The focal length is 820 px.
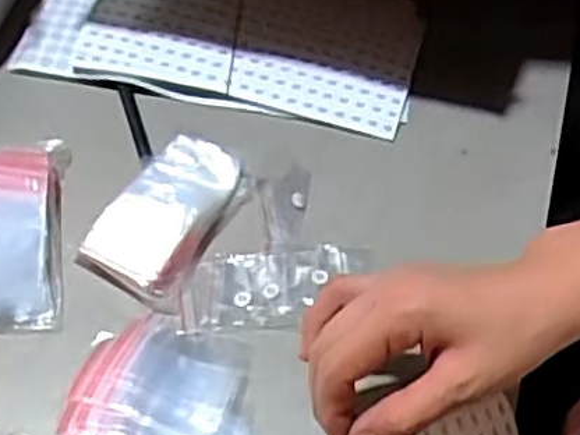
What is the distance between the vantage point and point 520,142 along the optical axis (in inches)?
22.60

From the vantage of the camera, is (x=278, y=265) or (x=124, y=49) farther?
(x=124, y=49)

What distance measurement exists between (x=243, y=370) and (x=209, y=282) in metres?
0.06

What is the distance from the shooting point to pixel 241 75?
59.0 centimetres

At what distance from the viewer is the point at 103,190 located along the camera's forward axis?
0.56 meters

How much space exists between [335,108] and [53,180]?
0.646 feet

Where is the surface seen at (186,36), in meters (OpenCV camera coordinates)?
(-0.074, -0.127, 0.603)

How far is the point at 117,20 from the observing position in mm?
607

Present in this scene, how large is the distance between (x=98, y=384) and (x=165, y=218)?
0.361 ft

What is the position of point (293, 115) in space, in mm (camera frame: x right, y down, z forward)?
(2, -70, 582)

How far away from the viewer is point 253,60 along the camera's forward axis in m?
0.59

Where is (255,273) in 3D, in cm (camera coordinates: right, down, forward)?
(-2.1, 3.5, 50.9)

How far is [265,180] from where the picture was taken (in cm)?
55.1

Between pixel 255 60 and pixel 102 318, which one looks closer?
pixel 102 318

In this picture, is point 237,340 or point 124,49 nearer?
point 237,340

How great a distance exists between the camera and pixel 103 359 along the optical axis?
0.47 metres

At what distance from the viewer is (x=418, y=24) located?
0.66 metres

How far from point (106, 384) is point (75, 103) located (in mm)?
224

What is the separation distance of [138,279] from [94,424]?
0.09 meters

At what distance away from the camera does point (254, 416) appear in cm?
45.8

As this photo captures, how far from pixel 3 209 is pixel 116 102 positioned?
0.12 meters
